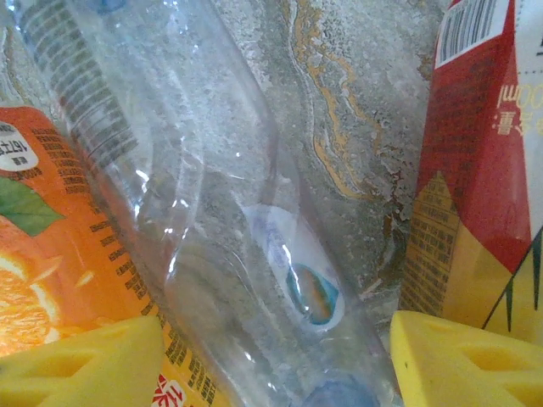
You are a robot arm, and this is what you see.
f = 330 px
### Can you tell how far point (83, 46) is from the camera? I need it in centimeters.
About 12.4 centimeters.

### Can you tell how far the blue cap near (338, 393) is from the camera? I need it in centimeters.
About 14.9 centimeters.

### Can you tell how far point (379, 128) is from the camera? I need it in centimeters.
About 13.3 centimeters.

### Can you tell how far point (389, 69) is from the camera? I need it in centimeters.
About 12.9 centimeters.

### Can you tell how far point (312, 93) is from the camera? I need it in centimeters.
About 12.9 centimeters.

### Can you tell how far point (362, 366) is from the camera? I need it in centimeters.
About 14.7 centimeters.

